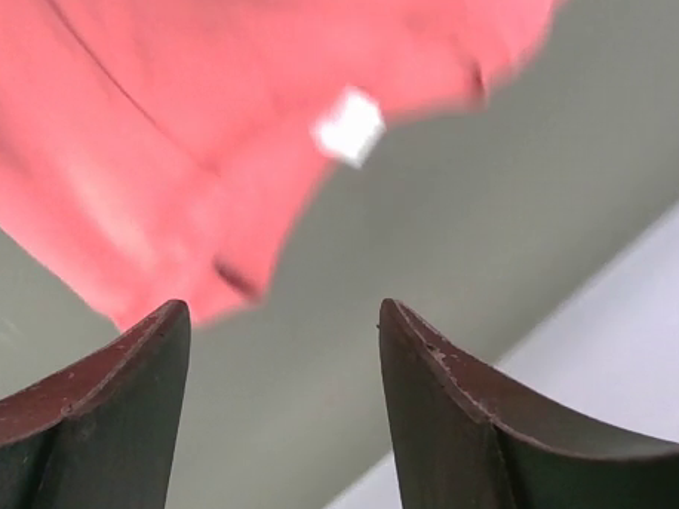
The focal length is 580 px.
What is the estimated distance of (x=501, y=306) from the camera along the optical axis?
0.373 m

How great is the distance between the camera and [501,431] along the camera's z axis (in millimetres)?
73

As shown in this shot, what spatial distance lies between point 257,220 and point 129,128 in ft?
0.231

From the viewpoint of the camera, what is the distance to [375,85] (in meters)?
0.259

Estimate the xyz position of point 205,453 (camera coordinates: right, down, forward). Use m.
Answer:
(-0.078, 0.114, 0.333)

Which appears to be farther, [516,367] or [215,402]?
[516,367]

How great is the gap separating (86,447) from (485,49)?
0.250m

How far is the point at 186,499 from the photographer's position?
0.345m

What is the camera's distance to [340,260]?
30.6 cm

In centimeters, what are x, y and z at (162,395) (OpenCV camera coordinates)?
(-3.5, 2.8, 11.3)

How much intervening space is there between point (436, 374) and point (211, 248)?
17.4 centimetres

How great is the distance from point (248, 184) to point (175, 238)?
0.038 metres

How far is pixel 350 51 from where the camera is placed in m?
0.244

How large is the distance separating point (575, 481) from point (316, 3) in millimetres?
218

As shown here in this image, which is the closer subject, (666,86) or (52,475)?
(52,475)

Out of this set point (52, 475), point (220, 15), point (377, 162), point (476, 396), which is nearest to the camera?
point (52, 475)

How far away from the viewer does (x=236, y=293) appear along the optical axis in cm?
28.1

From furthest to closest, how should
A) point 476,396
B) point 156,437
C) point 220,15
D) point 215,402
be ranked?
1. point 215,402
2. point 220,15
3. point 156,437
4. point 476,396

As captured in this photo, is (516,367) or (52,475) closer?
(52,475)

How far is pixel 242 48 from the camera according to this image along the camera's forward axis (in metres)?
0.227

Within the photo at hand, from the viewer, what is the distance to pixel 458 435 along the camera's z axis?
0.082 m

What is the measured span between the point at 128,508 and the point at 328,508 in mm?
343

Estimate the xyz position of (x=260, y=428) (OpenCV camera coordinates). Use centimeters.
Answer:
(-4.7, 10.1, 34.0)
